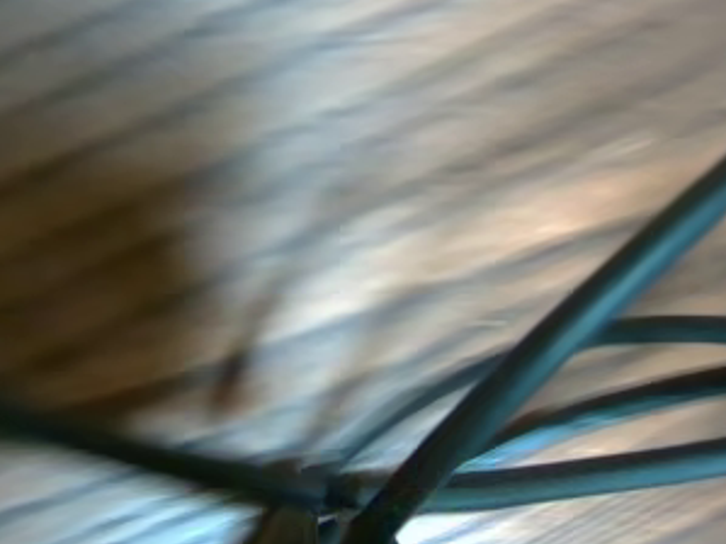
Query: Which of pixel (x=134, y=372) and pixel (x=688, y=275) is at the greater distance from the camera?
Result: pixel (x=688, y=275)
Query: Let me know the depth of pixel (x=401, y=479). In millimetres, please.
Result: 121 mm
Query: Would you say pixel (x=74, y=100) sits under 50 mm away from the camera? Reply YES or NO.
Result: NO
